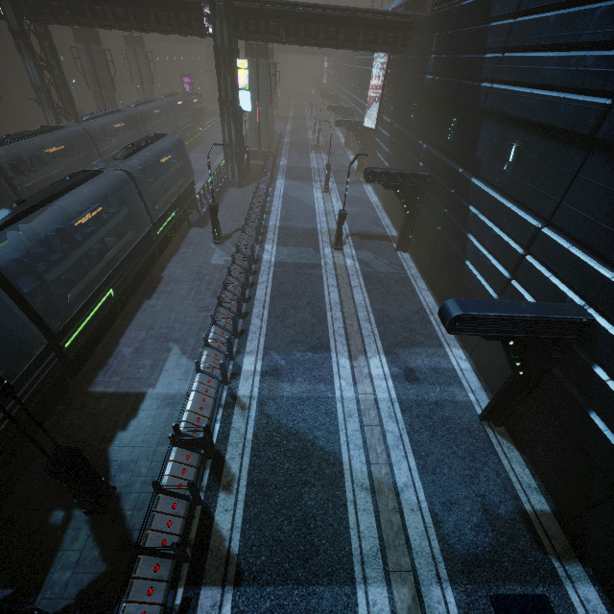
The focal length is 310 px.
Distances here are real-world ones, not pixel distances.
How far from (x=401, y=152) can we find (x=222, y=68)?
14.2 meters

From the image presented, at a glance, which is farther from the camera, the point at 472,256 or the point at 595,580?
the point at 472,256

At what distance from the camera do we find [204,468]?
8.84m

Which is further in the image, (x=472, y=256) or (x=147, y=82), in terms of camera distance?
(x=147, y=82)

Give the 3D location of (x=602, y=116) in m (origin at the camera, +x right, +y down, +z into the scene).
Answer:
(7.33, -4.73, 7.63)

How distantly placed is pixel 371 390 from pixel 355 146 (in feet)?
123

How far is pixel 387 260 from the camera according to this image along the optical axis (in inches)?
751

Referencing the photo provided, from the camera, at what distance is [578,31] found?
27.2 ft

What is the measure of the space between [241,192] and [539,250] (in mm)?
23127

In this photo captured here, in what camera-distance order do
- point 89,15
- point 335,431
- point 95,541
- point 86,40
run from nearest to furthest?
point 95,541
point 335,431
point 89,15
point 86,40

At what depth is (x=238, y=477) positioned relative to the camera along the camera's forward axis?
8750mm

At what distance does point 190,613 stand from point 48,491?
494 centimetres

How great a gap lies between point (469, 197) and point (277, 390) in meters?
11.3

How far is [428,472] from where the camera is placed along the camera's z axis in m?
9.20

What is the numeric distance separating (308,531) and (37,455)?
799 cm

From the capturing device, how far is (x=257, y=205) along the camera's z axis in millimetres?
23156

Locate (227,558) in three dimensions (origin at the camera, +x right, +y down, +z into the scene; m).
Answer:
(-1.89, 6.01, 7.32)

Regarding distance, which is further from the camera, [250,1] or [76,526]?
[250,1]

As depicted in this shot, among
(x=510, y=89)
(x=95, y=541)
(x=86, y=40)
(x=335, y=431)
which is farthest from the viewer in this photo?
(x=86, y=40)

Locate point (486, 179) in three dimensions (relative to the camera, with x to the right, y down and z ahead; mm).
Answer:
(7233, -5111, 12344)

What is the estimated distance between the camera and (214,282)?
16031 millimetres

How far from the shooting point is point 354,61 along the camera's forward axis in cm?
4194

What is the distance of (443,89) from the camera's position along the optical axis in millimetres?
15867
